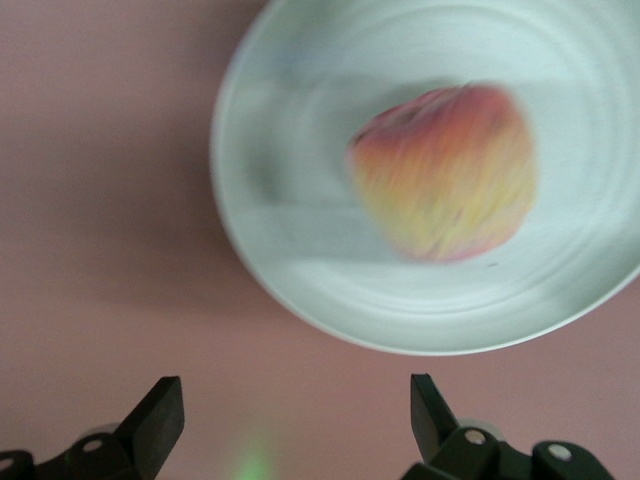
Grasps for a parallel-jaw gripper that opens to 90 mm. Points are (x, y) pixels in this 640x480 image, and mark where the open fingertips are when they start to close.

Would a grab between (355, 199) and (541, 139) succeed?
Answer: Yes

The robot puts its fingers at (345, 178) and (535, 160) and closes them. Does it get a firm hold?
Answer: Yes

